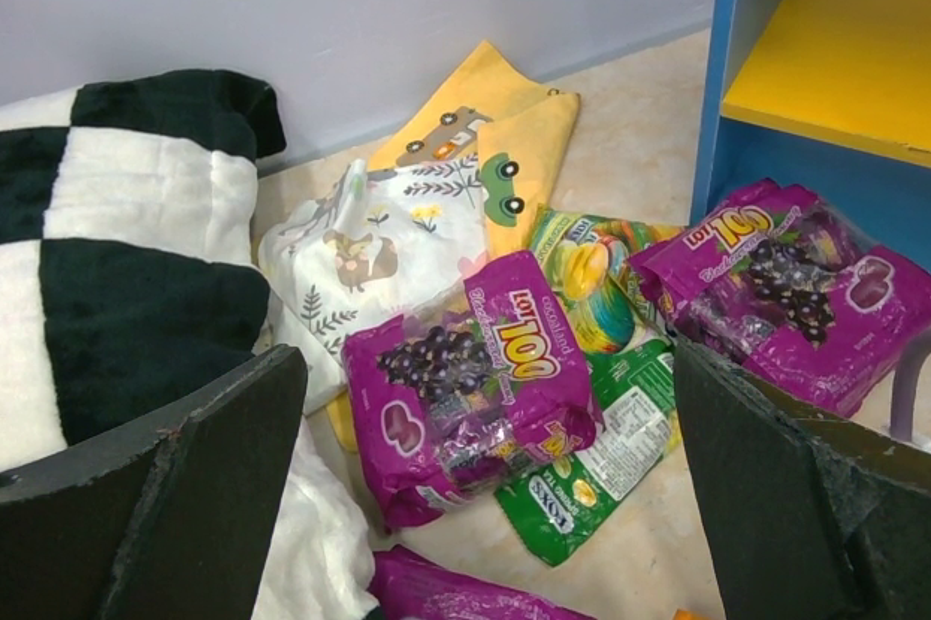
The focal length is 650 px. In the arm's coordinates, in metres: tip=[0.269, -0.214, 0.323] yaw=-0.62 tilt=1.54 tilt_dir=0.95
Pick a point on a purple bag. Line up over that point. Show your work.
Purple bag: pixel (475, 410)
Going straight down, the gripper lands at: (549, 550)
Gap right in the picture ~ -0.046 m
Gap up in the picture ~ 0.106 m
Picture right, in the arm's axes = (cos(yaw), sin(yaw)) = (cos(-0.62), sin(-0.62)) = (0.814, -0.581)
Picture up, in the arm's axes = (-sin(yaw), cos(yaw)) = (0.581, 0.814)
Move = gap right * picture right + gap up * picture up = -0.046 * (0.814, -0.581) + 0.106 * (0.581, 0.814) = (0.024, 0.113) m
Goal = tip + move = (0.269, -0.214) + (0.024, 0.113) = (0.293, -0.101) m
Length of the move = sqrt(0.024**2 + 0.113**2) = 0.116 m
Already lined up (within 0.02 m)? 0.116 >= 0.02, so no
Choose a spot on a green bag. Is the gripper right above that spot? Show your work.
Green bag: pixel (559, 501)
Going straight down, the gripper lands at: (549, 550)
Gap right in the picture ~ -0.002 m
Gap up in the picture ~ 0.068 m
Picture right, in the arm's axes = (cos(yaw), sin(yaw)) = (cos(-0.62), sin(-0.62)) = (0.814, -0.581)
Picture up, in the arm's axes = (-sin(yaw), cos(yaw)) = (0.581, 0.814)
Move = gap right * picture right + gap up * picture up = -0.002 * (0.814, -0.581) + 0.068 * (0.581, 0.814) = (0.038, 0.057) m
Goal = tip + move = (0.269, -0.214) + (0.038, 0.057) = (0.307, -0.157) m
Length of the move = sqrt(0.038**2 + 0.057**2) = 0.069 m
Lined up (within 0.02 m)? 0.069 >= 0.02, so no
